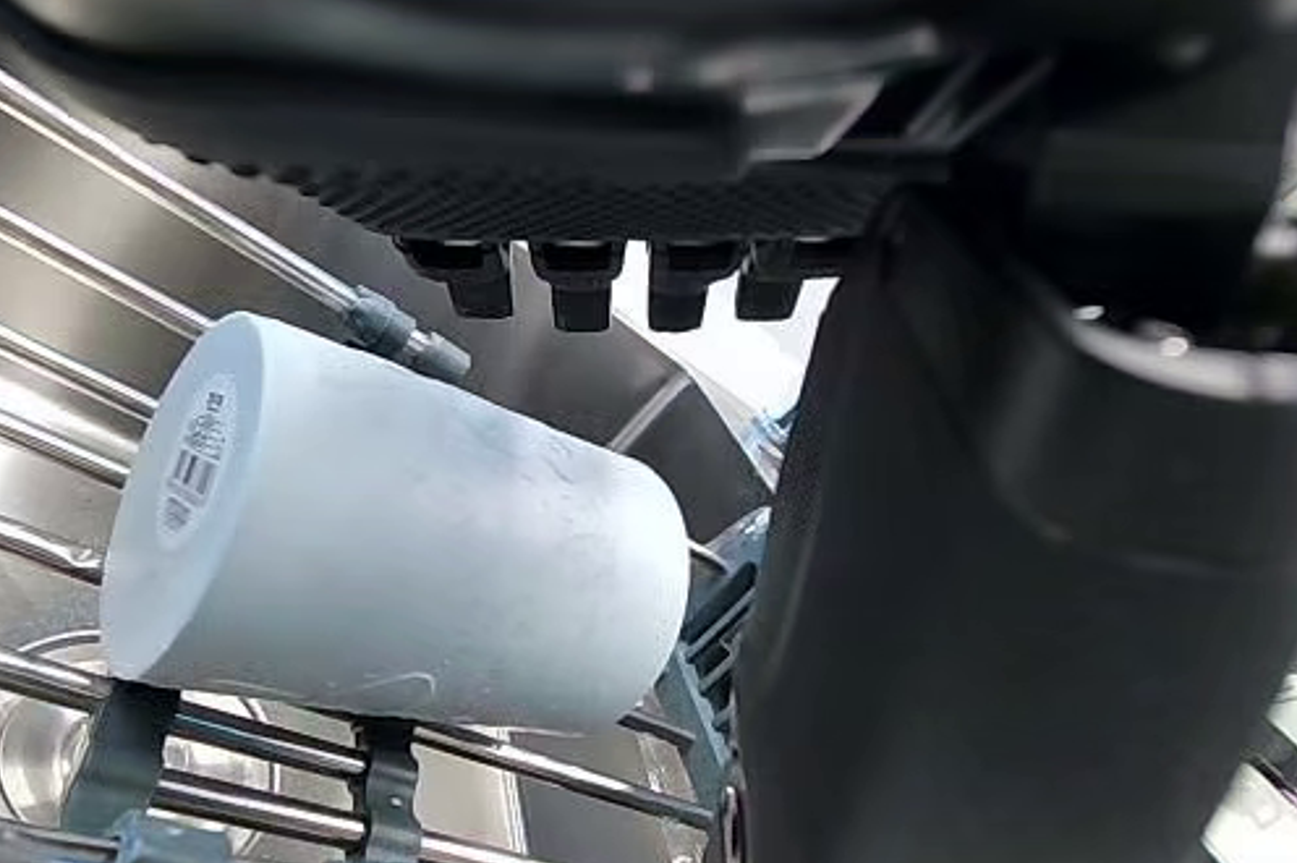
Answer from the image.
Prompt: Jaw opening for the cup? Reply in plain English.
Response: From the image, the width of the cup is estimated at 6.9 centimeters.

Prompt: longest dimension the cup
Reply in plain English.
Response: From one end to the other, the cup is roughly 12.5 centimeters.

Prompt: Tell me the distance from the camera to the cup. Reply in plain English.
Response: The cup lies at roughly 14.3 centimeters from the camera.

